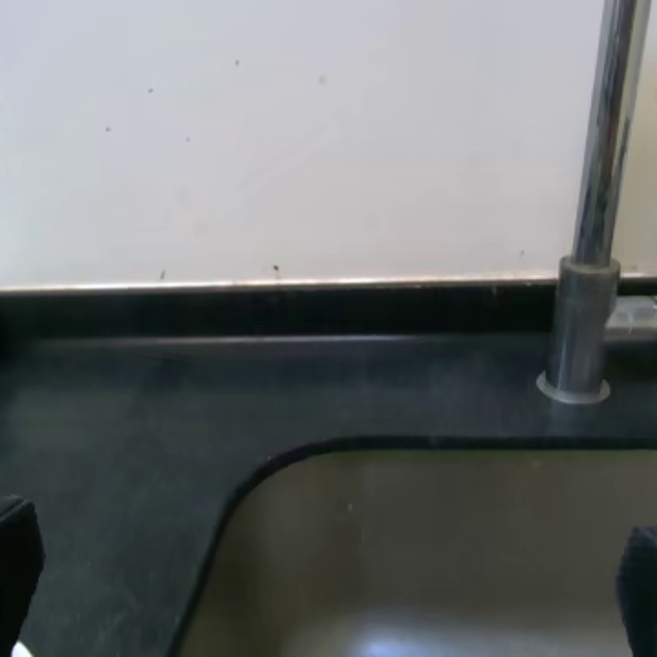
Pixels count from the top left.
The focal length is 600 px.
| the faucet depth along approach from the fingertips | 0.30 meters |
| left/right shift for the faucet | 0.16 meters to the right |
